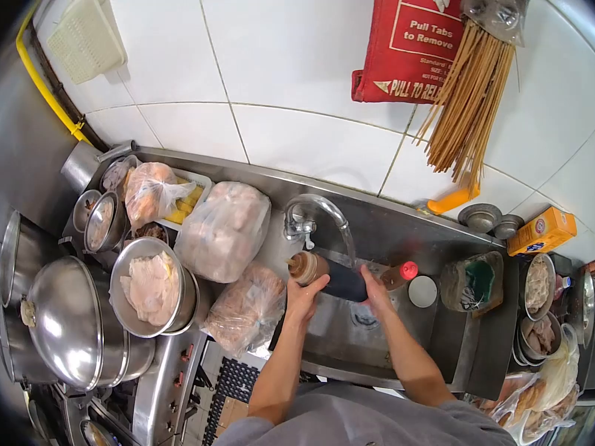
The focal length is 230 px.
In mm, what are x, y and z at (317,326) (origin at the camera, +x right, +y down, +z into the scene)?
(59, 325, 675)

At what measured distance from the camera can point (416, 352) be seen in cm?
36.7

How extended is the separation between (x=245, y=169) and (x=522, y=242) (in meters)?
0.69

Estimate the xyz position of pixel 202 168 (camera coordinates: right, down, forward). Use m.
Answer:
(-0.256, -0.147, 0.571)

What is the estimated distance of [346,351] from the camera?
64.2 centimetres

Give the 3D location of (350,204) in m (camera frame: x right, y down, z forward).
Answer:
(0.116, -0.041, 0.493)

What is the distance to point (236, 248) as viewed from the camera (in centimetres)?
46.4

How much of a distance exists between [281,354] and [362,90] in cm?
44.6

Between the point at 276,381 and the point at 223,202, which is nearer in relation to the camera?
the point at 276,381

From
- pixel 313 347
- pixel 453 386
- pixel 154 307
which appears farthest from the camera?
pixel 313 347

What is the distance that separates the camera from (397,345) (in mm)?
401

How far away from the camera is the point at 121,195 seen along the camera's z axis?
58.6 cm

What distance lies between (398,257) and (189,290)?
1.988 feet

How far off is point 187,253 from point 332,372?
417 millimetres

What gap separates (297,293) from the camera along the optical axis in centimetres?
43.0

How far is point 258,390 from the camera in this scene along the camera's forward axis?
347mm

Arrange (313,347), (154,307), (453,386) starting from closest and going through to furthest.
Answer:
(154,307) → (453,386) → (313,347)

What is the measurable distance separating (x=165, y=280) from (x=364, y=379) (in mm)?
474

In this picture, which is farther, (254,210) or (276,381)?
(254,210)

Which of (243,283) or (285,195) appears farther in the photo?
(285,195)

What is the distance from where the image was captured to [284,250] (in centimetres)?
57.7

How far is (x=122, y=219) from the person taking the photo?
51.1 centimetres

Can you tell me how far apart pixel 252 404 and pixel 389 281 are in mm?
511
